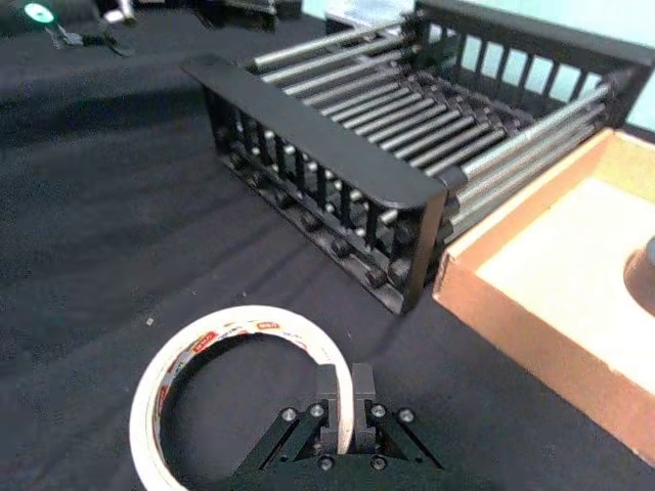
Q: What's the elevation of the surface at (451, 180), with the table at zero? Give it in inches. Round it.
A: Its height is 3 in.
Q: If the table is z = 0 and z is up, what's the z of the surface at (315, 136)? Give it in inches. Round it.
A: Its height is 3 in.
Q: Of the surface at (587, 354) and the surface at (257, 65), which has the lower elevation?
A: The surface at (587, 354) is lower.
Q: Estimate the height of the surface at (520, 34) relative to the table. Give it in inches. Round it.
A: It's 3 in up.
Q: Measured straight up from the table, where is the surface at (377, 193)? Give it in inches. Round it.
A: It's 3 in up.
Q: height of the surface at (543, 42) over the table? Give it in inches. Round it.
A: It's 3 in up.
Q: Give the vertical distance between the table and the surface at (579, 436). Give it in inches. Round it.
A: It's 0 in up.
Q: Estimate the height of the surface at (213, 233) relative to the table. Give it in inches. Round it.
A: It's 0 in up.
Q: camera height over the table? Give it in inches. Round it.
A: It's 8 in up.
